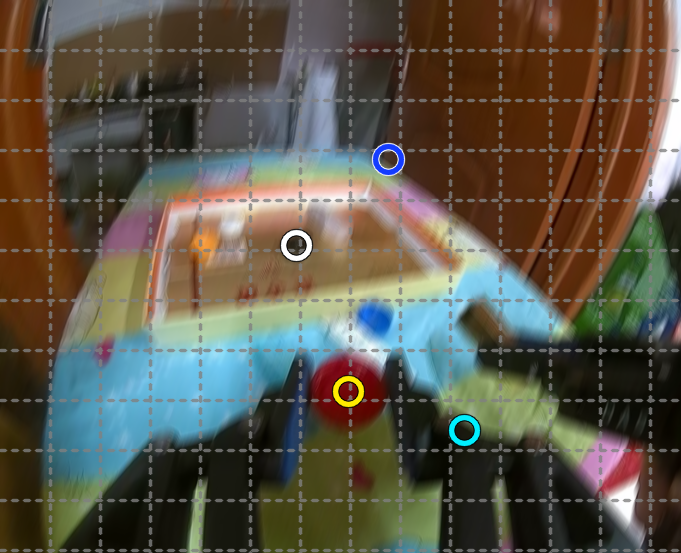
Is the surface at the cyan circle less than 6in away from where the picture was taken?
yes

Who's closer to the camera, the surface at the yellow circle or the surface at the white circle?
the surface at the yellow circle

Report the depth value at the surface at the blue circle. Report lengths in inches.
47.8in

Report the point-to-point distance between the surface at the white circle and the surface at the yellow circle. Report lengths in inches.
8.9in

